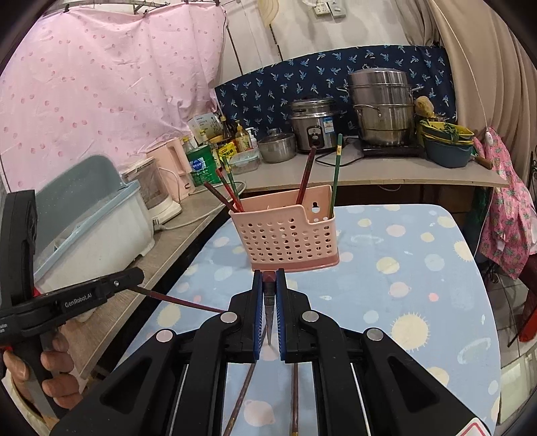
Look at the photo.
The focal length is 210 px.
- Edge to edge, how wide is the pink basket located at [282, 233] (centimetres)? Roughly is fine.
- around 18cm
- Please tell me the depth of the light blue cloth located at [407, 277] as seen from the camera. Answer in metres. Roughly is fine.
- around 0.31m
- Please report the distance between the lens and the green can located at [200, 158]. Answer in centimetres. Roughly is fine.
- around 81cm
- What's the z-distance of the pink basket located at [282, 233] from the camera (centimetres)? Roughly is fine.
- around 37cm
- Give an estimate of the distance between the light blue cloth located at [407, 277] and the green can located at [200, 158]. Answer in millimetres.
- around 825mm
